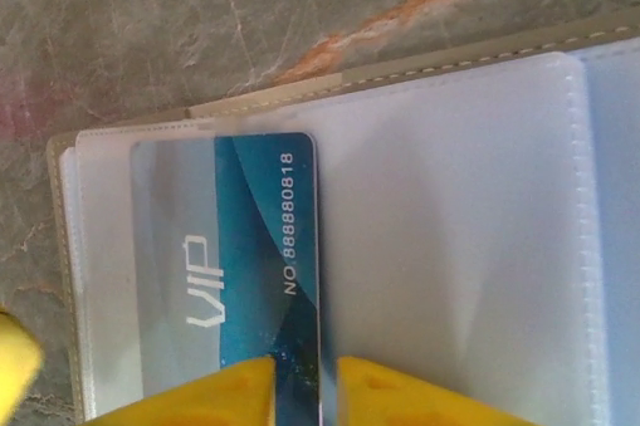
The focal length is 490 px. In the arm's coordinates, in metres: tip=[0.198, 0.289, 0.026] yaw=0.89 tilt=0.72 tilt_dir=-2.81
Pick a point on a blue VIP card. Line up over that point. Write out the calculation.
Blue VIP card: at (257, 265)
Going straight down, the gripper lands at: (308, 381)
Error right in the image ≈ -0.011 m
Error up in the image ≈ 0.020 m
Image right, in the arm's axes = (cos(yaw), sin(yaw)) = (cos(0.89), sin(0.89)) = (0.629, 0.777)
Image up, in the arm's axes = (-sin(yaw), cos(yaw)) = (-0.777, 0.629)
Move = error right * image right + error up * image up = -0.011 * (0.629, 0.777) + 0.020 * (-0.777, 0.629) = (-0.022, 0.004) m
Goal = tip + move = (0.198, 0.289) + (-0.022, 0.004) = (0.176, 0.293) m
Length of the move = sqrt((-0.022)^2 + 0.004^2) = 0.022 m
Lined up to begin with (within 0.02 m)? 0.022 >= 0.02, so no
